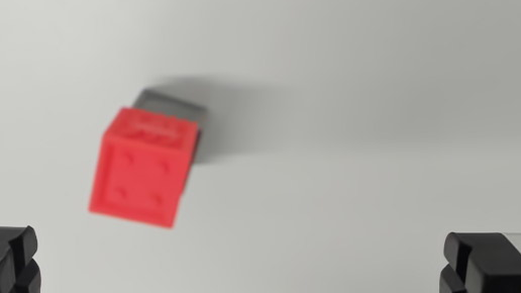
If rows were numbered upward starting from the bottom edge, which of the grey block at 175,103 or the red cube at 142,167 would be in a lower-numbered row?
the red cube

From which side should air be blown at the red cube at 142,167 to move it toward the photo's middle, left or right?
left

